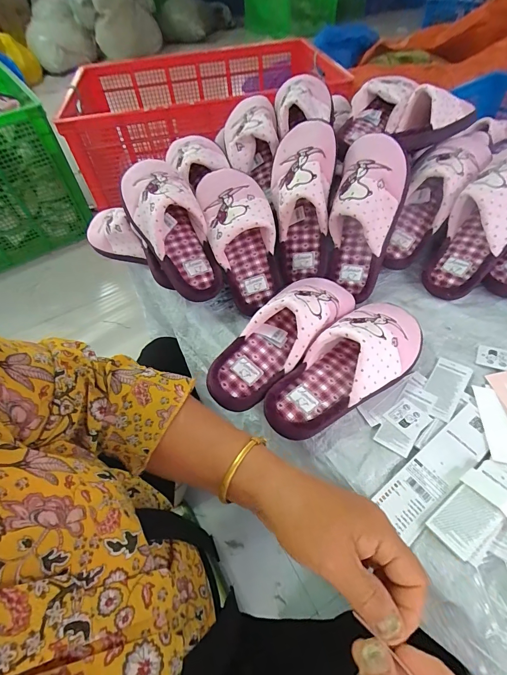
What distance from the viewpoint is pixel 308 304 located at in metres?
0.42

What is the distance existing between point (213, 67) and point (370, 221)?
5.072ft

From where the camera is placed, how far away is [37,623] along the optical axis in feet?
0.55

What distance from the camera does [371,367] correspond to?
386 millimetres

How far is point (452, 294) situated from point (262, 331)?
0.30m

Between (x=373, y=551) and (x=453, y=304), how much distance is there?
1.340ft

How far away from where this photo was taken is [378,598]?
215 mm

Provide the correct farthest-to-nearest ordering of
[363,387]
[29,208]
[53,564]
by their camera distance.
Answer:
[29,208]
[363,387]
[53,564]

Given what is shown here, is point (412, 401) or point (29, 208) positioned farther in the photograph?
point (29, 208)

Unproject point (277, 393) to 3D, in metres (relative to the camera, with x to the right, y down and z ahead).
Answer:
(0.029, 0.066, 0.399)

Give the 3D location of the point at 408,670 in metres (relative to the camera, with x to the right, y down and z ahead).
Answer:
(0.095, 0.205, 0.207)

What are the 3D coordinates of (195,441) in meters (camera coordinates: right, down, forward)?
(-0.048, 0.088, 0.282)

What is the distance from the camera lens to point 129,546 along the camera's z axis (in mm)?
242

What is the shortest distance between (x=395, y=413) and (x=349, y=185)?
1.052ft

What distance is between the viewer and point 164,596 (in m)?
0.25

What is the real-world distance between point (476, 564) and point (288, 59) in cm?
203.2

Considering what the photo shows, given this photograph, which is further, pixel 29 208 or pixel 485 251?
pixel 29 208

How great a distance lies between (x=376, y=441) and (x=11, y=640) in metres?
0.34

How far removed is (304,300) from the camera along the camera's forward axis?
417 mm

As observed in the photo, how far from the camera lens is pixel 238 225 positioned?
18.89 inches

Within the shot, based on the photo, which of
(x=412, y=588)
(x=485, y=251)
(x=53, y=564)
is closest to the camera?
(x=53, y=564)

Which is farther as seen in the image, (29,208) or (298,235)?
(29,208)

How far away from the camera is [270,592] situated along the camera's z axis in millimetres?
733
